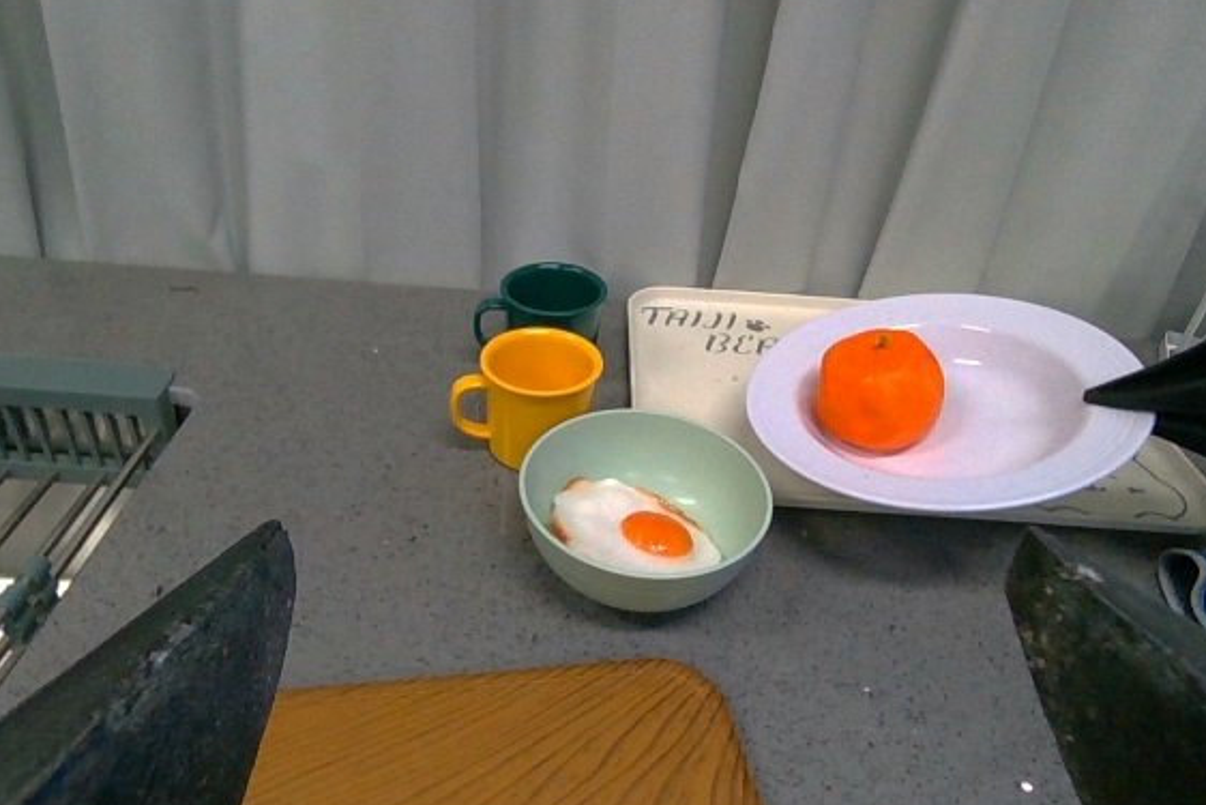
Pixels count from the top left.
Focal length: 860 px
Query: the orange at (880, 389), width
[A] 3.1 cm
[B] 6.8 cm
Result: [B] 6.8 cm
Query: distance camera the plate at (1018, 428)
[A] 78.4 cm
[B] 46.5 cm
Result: [B] 46.5 cm
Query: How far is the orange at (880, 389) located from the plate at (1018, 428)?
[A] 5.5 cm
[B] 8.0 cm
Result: [B] 8.0 cm
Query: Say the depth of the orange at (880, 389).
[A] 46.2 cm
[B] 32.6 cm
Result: [A] 46.2 cm
